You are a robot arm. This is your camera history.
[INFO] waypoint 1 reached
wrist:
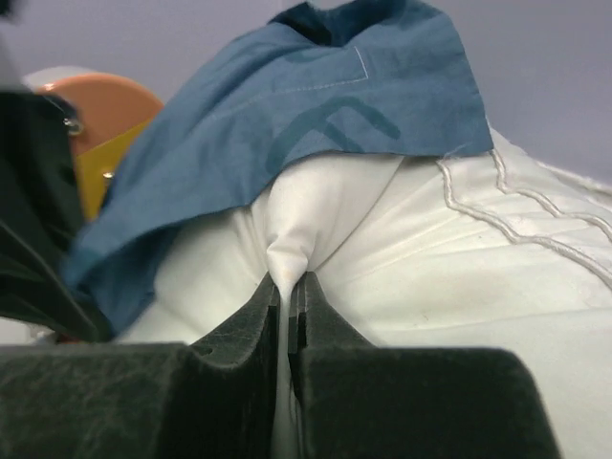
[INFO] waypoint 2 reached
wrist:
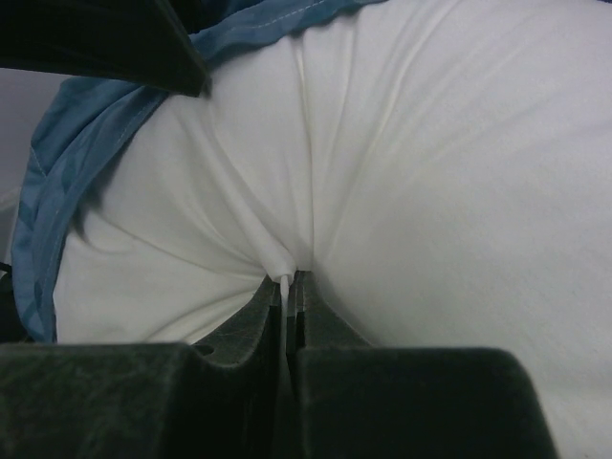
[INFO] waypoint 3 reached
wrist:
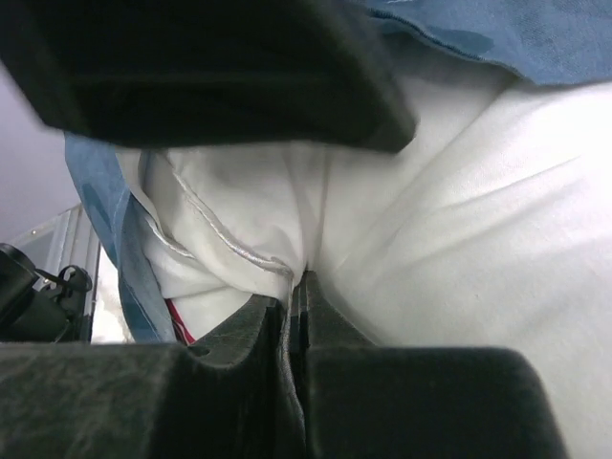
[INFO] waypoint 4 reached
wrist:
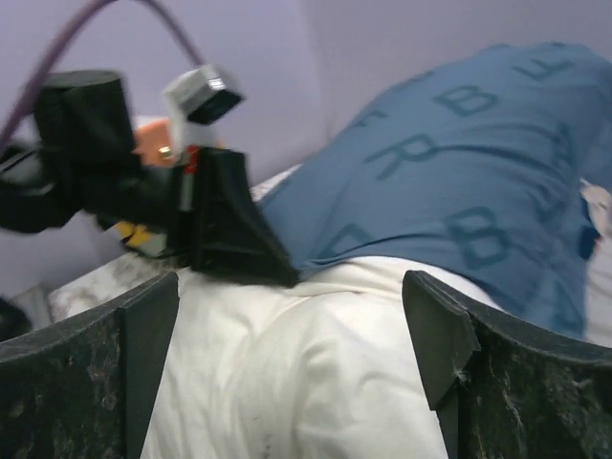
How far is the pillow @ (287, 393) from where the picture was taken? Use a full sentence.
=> From the viewpoint of this photo, the pillow @ (287, 393) is 0.217m away.
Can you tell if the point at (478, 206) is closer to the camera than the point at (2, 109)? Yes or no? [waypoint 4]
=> Yes
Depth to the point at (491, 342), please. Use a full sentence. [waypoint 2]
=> From the lens, the point at (491, 342) is about 0.113m away.
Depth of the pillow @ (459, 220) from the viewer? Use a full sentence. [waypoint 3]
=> The pillow @ (459, 220) lies at roughly 0.103m from the camera.
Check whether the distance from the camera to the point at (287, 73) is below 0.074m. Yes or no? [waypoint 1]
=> No
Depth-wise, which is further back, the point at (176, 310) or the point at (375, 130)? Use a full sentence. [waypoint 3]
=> Between the point at (176, 310) and the point at (375, 130), the object deeper in the scene is the point at (176, 310).
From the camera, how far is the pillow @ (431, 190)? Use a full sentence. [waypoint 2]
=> Measured from the camera, the pillow @ (431, 190) is 0.131m away.
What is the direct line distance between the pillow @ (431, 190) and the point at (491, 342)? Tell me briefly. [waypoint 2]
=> Straight-line distance, the pillow @ (431, 190) to the point at (491, 342): 0.052m.
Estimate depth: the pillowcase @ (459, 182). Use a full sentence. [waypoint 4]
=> The pillowcase @ (459, 182) is at a depth of 0.303m.
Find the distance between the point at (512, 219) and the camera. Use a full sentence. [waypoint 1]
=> The point at (512, 219) appears at a camera distance of 0.165m.
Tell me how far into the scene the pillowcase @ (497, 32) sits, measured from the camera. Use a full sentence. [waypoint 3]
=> The pillowcase @ (497, 32) sits 0.105m from the camera.
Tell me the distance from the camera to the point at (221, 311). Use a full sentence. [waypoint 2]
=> The depth of the point at (221, 311) is 0.143m.
